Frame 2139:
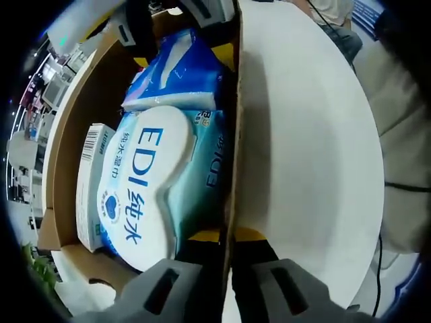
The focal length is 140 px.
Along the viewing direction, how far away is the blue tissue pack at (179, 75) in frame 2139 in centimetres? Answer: 9.6
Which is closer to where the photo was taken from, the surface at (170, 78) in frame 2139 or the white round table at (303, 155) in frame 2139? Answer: surface at (170, 78) in frame 2139
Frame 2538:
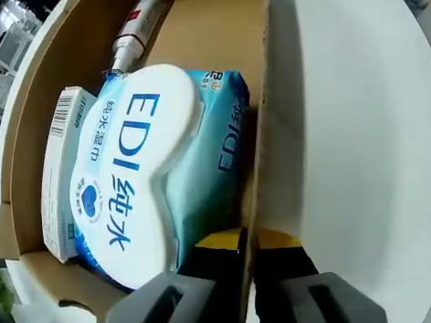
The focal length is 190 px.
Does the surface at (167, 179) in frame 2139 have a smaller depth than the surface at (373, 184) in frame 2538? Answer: Yes
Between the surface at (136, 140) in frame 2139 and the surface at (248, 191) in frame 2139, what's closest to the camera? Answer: surface at (136, 140) in frame 2139
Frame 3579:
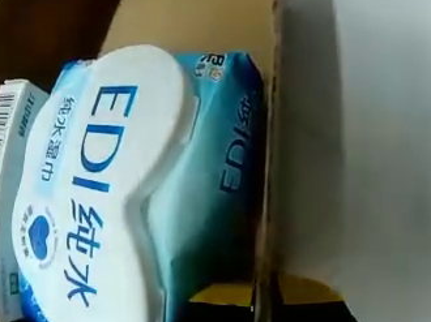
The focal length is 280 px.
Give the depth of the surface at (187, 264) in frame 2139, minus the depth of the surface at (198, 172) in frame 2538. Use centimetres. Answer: -2.7
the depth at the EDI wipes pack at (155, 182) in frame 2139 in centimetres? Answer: 7.1
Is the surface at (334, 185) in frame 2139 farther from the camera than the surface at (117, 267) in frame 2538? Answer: Yes
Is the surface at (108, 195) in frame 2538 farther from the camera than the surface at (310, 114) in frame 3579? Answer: No
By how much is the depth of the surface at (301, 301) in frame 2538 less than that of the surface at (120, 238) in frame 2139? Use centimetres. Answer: 2.2
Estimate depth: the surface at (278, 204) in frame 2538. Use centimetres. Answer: 12.0
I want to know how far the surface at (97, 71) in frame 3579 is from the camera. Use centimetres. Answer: 9.5
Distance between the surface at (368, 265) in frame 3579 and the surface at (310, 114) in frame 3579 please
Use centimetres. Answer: 8.1
